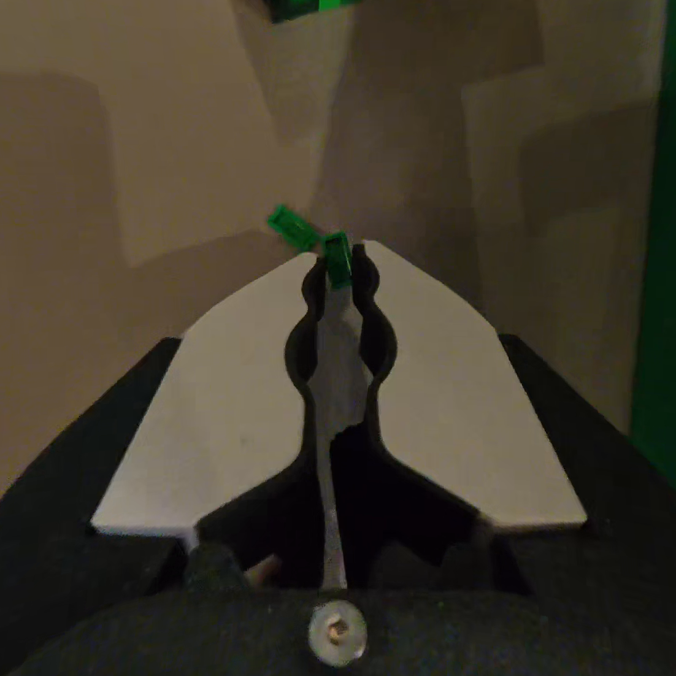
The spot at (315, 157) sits 6 inches from the camera.
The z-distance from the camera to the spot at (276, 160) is 6 inches.
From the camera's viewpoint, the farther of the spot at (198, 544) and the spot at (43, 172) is the spot at (43, 172).
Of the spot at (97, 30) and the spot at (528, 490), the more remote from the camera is the spot at (97, 30).
